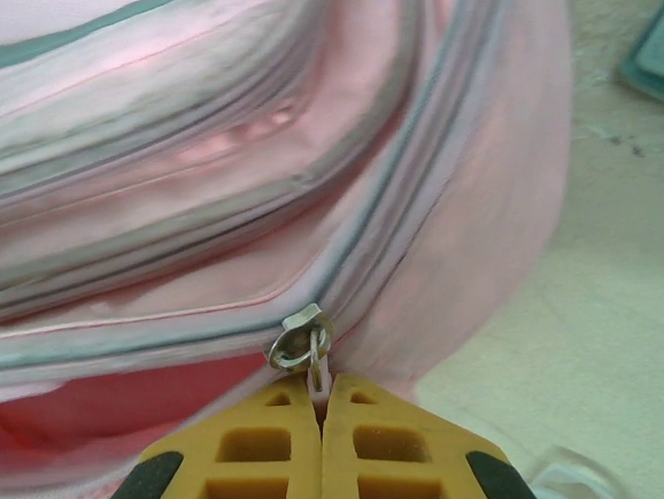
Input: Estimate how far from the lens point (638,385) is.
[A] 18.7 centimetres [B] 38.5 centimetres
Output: A
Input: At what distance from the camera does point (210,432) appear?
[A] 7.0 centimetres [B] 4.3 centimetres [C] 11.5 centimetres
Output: A
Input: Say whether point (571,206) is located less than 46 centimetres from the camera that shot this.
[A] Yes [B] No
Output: A
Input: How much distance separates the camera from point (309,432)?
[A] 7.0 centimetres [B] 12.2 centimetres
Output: A
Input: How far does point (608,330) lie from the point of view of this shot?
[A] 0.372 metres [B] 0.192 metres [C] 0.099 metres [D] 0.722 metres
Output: B
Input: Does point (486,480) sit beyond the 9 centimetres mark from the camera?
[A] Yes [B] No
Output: B
